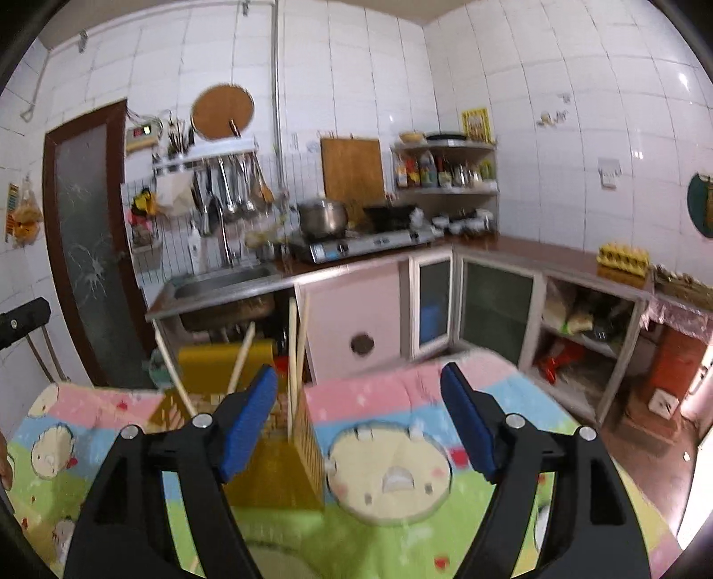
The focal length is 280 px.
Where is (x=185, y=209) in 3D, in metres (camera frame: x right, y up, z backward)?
(-0.874, 0.420, -1.154)

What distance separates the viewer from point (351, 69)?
1435mm

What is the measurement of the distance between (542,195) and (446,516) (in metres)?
1.808

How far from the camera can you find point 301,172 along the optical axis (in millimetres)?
1490

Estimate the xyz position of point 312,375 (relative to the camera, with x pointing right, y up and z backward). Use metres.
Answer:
(-0.212, -0.392, -1.245)

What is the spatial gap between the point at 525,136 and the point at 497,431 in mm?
1941

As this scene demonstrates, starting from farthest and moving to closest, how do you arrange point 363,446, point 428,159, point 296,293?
1. point 428,159
2. point 296,293
3. point 363,446

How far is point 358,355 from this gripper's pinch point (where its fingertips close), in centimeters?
130.1

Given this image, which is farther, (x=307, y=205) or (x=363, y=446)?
(x=307, y=205)

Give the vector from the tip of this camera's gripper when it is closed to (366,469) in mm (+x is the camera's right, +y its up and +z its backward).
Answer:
(9, -160, -131)

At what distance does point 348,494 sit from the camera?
0.232 metres

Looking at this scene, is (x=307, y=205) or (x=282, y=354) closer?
(x=307, y=205)

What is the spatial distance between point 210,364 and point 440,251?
4.453 feet

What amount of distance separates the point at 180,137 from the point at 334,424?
152.5 centimetres

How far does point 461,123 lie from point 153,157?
2.089m

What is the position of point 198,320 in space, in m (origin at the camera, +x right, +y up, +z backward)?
(-0.648, -0.115, -0.978)

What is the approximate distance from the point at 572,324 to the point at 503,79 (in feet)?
5.360

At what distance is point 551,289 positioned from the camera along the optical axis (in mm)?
1031

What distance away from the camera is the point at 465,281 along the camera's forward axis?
4.797ft

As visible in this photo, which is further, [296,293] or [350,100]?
[350,100]

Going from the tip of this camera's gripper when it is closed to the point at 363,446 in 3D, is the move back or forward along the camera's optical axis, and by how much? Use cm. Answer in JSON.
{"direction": "forward", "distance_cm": 16.1}

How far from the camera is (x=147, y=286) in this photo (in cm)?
120.9

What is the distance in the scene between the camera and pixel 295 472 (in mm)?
185

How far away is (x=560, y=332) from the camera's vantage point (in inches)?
39.60

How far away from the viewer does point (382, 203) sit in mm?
1466

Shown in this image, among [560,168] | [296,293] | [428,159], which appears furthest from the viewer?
[428,159]

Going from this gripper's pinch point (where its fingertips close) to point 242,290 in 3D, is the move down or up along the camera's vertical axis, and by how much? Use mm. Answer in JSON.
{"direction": "up", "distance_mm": 45}
